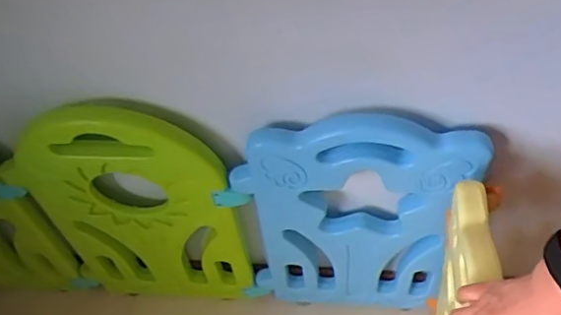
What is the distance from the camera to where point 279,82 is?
72.9cm

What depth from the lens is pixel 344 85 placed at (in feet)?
2.390

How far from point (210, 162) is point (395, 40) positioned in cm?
33.4

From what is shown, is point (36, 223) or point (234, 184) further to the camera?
point (36, 223)

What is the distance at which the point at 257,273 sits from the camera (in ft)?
3.860

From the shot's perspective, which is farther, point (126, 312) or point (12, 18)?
point (126, 312)

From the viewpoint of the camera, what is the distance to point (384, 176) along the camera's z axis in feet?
2.753

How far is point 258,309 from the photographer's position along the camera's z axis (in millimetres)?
1252

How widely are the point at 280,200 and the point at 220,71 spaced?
253 millimetres

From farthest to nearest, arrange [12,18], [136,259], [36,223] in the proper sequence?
[136,259] → [36,223] → [12,18]

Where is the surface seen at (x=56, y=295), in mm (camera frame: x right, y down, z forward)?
(-488, 301, 1255)

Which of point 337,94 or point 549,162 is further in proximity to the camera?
point 549,162

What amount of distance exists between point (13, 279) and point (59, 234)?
0.256m

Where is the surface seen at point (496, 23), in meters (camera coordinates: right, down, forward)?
(0.230, -0.143, 0.624)

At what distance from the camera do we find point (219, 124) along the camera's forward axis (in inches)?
32.41

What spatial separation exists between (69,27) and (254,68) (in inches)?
8.70

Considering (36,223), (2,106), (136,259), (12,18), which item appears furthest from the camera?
(136,259)

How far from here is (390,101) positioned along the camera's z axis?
2.485 feet

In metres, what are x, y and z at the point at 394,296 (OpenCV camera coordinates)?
(0.228, 0.279, 1.166)

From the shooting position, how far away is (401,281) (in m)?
1.134

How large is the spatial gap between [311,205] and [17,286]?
742 millimetres

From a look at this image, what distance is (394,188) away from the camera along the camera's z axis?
0.864m

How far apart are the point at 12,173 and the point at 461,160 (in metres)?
0.665
